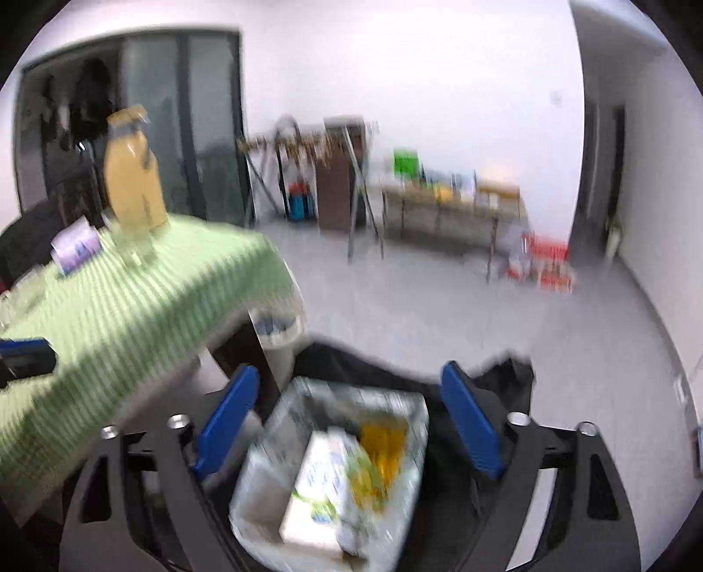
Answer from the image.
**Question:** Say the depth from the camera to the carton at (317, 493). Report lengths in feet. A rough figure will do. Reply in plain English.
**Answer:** About 1 foot.

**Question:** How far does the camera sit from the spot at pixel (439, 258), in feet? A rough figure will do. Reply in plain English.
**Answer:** Close to 6 feet.

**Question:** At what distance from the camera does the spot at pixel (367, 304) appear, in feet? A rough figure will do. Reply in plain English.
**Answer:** Approximately 5 feet.

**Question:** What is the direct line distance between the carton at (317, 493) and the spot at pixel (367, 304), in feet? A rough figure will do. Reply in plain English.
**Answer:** approx 4 feet

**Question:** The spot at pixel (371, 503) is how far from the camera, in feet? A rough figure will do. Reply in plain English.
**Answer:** That's 1 foot.

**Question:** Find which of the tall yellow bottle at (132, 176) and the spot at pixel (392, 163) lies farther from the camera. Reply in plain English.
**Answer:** The spot at pixel (392, 163) is more distant.

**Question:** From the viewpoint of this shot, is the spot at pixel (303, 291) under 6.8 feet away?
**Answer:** Yes

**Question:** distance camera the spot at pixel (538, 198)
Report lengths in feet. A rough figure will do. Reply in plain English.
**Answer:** The depth is 5 feet.

